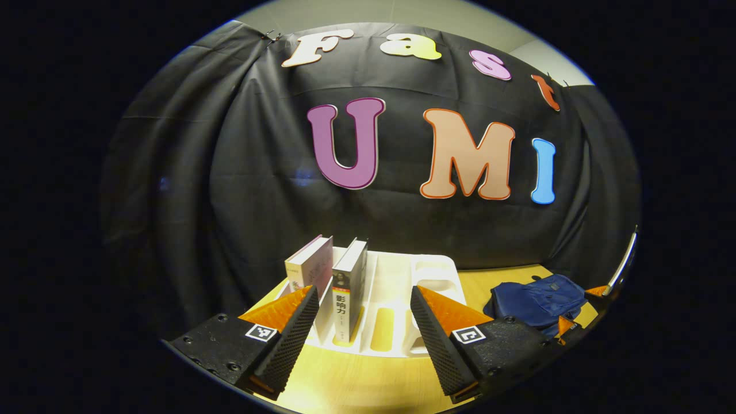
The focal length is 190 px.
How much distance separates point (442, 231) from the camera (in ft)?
1.823

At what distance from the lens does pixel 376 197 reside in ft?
1.786

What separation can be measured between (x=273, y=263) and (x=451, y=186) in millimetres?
667

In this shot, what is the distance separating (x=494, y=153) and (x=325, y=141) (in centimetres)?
51.6

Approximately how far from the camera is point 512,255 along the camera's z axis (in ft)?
1.745

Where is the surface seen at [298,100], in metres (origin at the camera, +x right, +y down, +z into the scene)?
(-0.230, -0.405, 0.460)

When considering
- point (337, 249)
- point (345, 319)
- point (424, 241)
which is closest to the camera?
point (345, 319)

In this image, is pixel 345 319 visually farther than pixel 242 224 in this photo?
No

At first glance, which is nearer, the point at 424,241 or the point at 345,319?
the point at 345,319

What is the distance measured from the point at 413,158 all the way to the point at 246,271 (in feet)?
2.346

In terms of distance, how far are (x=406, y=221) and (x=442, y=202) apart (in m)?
0.129

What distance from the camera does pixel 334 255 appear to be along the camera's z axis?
40.7cm

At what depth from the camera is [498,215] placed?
51.3 cm

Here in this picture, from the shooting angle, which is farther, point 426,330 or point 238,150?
point 238,150

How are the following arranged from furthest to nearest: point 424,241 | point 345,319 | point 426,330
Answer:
1. point 424,241
2. point 345,319
3. point 426,330

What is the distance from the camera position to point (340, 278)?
9.56 inches

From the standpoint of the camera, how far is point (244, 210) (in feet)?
1.651

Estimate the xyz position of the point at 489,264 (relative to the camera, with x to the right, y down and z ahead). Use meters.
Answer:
(0.454, 0.231, 0.565)

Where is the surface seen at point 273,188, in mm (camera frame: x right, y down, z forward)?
(-311, -82, 540)

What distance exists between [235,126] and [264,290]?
67.9cm

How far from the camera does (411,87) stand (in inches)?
16.53

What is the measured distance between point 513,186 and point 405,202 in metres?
0.380

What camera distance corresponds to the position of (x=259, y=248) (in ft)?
1.809
